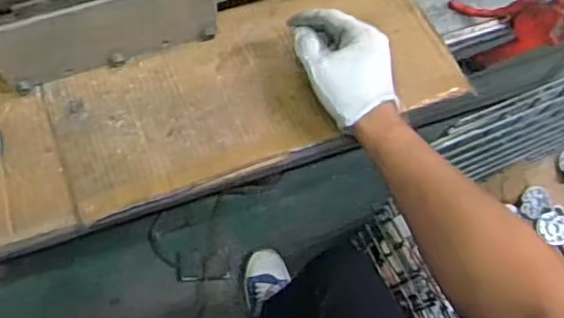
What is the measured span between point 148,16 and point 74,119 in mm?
120

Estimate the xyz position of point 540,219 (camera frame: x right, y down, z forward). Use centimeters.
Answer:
(53.3, 12.5, 128.0)

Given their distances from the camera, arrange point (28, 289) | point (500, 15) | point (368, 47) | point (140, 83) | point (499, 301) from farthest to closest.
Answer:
point (28, 289) → point (500, 15) → point (140, 83) → point (368, 47) → point (499, 301)

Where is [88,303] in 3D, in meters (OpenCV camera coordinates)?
(-0.401, 0.299, 1.257)

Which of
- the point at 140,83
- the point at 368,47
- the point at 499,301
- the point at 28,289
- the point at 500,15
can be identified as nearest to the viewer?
the point at 499,301

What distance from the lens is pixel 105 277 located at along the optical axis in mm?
1269

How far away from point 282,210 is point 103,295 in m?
0.414

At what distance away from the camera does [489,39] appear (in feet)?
2.253

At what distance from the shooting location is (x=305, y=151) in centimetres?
58.0

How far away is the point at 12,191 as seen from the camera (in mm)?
561

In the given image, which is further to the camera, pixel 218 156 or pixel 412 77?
pixel 412 77

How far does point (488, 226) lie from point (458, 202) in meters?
0.030

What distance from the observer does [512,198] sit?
4.087 feet

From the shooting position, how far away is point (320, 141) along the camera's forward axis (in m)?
0.579

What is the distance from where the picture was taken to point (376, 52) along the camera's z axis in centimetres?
55.9

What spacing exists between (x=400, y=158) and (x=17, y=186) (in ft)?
1.140

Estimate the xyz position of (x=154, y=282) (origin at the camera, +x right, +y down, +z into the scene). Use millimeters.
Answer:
(-269, 260, 1283)

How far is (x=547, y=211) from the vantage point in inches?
50.31

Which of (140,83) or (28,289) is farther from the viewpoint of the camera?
(28,289)

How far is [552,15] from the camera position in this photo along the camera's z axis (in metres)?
0.650

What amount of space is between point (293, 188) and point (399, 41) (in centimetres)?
71.5

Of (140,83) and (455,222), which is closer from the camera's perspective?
(455,222)

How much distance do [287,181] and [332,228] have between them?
0.142m
